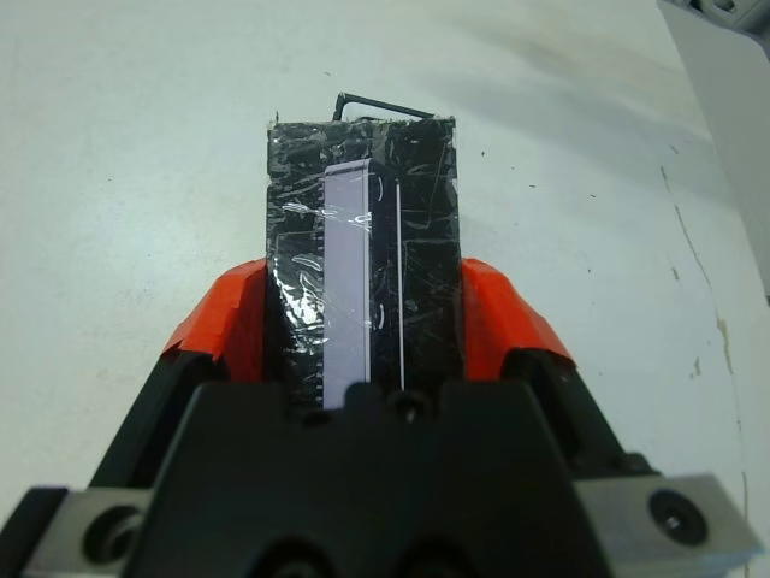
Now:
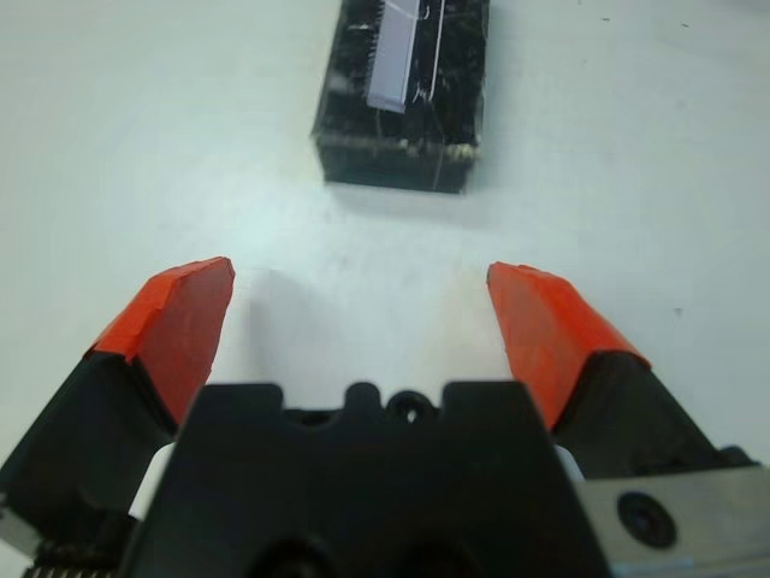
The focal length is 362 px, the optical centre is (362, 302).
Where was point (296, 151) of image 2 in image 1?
hidden
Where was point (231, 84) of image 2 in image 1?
[184, 210]
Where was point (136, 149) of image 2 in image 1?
[65, 275]
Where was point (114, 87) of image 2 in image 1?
[41, 194]
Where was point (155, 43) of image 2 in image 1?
[95, 149]
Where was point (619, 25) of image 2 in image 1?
[538, 192]
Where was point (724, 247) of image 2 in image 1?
[623, 403]
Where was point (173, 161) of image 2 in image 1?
[112, 294]
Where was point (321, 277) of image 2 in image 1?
hidden
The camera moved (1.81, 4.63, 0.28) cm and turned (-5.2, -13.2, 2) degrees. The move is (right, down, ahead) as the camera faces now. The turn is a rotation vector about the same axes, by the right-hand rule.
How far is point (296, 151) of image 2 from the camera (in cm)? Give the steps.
In image 1: hidden, so can't triangulate
Depth by eye ~ 15.2 cm
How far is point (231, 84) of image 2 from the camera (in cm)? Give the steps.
In image 1: (184, 210)
Lens distortion: small
Without the rotation = (184, 210) rotated by (5.2, 13.2, -2) degrees = (272, 188)
Shift in y = 188 - 84 = 104 px
Pixels from centre = 188 - 302 = -114 px
Depth = (focal length * move down - pixels from centre * move ahead) / shift = (362 * 4.63 - (-114) * 0.28) / 104 = (1676.06 - (-31.92)) / 104 = 1707.98 / 104 = 16.4 cm
